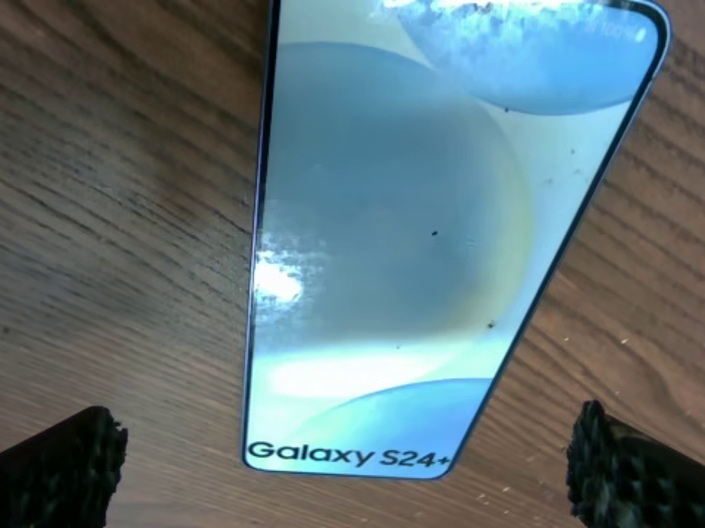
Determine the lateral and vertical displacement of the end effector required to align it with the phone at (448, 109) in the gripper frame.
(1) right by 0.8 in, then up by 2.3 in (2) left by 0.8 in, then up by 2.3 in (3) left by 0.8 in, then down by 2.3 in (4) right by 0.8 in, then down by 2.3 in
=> (1) right by 0.8 in, then up by 2.3 in
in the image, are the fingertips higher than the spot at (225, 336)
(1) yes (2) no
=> (2) no
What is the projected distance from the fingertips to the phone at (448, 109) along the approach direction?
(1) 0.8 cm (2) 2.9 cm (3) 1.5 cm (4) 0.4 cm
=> (2) 2.9 cm
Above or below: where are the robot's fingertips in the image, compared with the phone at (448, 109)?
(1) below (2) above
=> (1) below
